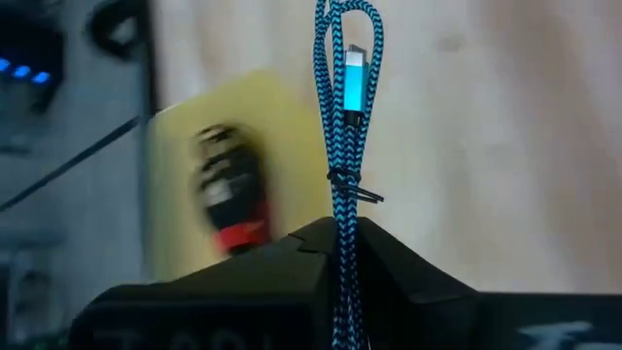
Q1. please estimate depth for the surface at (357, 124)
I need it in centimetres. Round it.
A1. I'd say 10 centimetres.

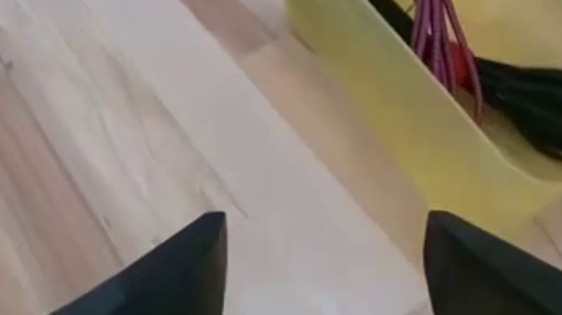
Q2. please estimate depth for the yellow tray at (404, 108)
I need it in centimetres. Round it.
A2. I'd say 23 centimetres.

